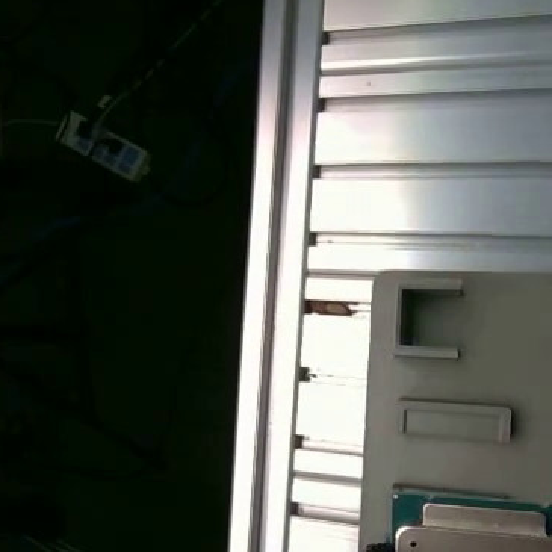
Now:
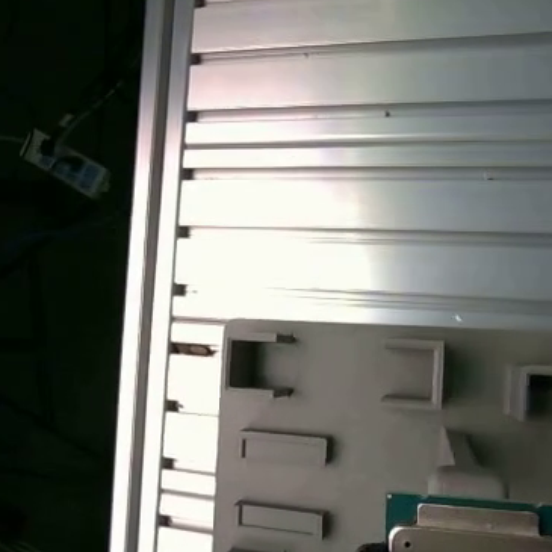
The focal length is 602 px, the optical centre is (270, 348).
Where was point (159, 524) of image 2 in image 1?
[290, 512]
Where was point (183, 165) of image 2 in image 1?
[319, 95]
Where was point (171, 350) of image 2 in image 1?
[305, 309]
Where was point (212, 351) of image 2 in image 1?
[353, 311]
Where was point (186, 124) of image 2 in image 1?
[322, 47]
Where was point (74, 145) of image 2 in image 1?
[113, 128]
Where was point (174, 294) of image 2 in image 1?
[309, 244]
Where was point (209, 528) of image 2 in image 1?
[352, 517]
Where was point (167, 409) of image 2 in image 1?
[299, 377]
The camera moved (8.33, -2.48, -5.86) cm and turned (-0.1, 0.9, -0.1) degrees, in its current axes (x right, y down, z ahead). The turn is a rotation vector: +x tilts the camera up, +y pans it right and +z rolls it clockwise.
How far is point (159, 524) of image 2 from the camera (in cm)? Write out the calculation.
In image 1: (290, 512)
Lens distortion: small
With the camera's turn undone = (290, 512) rotated by (0.1, -0.9, 0.1) degrees = (280, 511)
Shift in x = 280 - 159 = 121 px
Pixels from centre = 280 - 270 = 10 px
Depth = (focal length * move right - pixels from centre * move ahead) / shift = (602 * 8.33 - 10 * (-5.86)) / 121 = (5014.66 - (-58.6)) / 121 = 5073.26 / 121 = 41.9 cm
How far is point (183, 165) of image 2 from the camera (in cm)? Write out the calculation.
In image 1: (319, 95)
Lens distortion: small
With the camera's turn undone = (319, 95) rotated by (0.1, -0.9, 0.1) degrees = (310, 94)
Shift in x = 310 - 183 = 127 px
Pixels from centre = 310 - 270 = 40 px
Depth = (focal length * move right - pixels from centre * move ahead) / shift = (602 * 8.33 - 40 * (-5.86)) / 127 = (5014.66 - (-234.4)) / 127 = 5249.06 / 127 = 41.3 cm
